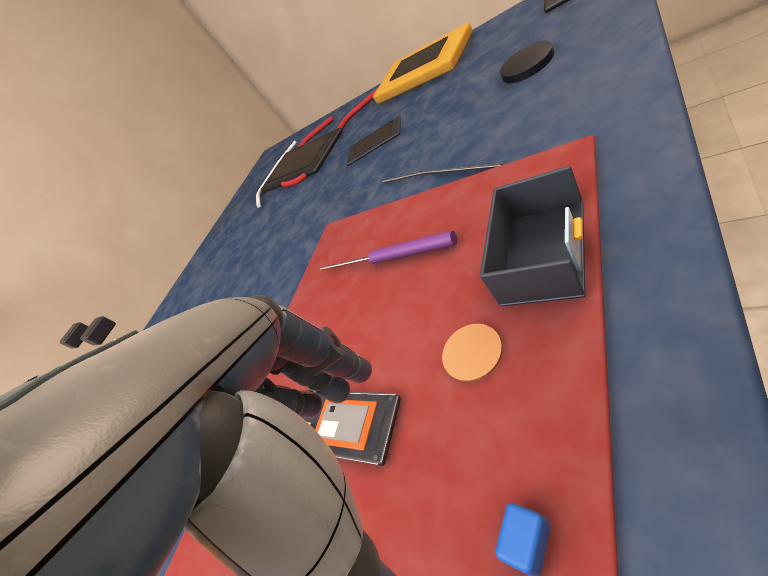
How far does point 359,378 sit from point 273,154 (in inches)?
57.12

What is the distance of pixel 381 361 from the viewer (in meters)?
0.50

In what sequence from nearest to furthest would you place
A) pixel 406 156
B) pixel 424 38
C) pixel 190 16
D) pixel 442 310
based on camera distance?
1. pixel 442 310
2. pixel 406 156
3. pixel 424 38
4. pixel 190 16

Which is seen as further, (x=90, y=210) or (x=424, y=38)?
(x=424, y=38)

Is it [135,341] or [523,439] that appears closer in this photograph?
[135,341]

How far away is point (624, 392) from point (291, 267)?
65.3cm

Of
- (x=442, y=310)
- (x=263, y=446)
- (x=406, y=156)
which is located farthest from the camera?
(x=406, y=156)

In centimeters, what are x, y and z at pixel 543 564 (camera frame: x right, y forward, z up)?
(11.8, 28.4, -20.5)

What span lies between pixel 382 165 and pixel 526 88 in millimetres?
321

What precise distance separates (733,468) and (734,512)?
0.03 m

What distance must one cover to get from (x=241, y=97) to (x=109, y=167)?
945mm

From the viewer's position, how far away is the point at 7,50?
148.5 cm

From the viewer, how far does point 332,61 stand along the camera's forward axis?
85.11 inches

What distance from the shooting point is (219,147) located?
7.085ft

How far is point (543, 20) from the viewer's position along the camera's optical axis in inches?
32.41

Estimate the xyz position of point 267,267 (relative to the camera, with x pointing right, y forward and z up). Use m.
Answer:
(-0.272, 0.893, 0.048)

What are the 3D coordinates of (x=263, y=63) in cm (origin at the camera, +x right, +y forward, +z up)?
(-71.8, 228.1, 133.8)

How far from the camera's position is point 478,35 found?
984 millimetres

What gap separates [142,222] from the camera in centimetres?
178.6

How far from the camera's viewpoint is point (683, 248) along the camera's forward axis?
1.211 ft

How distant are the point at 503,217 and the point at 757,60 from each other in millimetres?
1673

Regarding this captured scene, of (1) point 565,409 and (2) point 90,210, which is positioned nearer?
(1) point 565,409

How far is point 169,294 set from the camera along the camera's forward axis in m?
1.19
